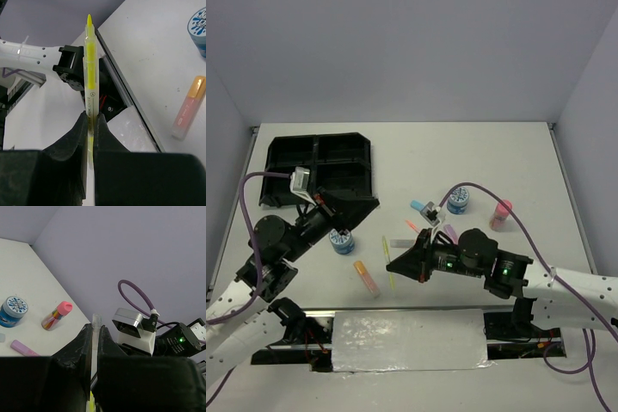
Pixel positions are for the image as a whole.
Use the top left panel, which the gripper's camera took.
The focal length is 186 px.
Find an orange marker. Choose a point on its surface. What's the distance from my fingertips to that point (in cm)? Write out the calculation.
Where the fingertips would meet: at (92, 118), depth ≈ 14.9 cm
Orange marker: at (190, 107), depth ≈ 32.0 cm
Forward = object depth - fingertip depth = 32.0 - 14.9 = 17.1 cm
Right of the fingertips ≈ 16.3 cm
Down from the fingertips ≈ 0.4 cm
Total distance = sqrt(forward^2 + right^2 + down^2) = sqrt(17.1^2 + 16.3^2 + 0.4^2) = 23.6 cm
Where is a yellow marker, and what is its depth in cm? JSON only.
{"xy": [89, 67], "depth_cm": 11.2}
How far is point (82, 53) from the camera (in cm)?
39.7
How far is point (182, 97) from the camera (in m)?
0.349
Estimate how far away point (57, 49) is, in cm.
40.7
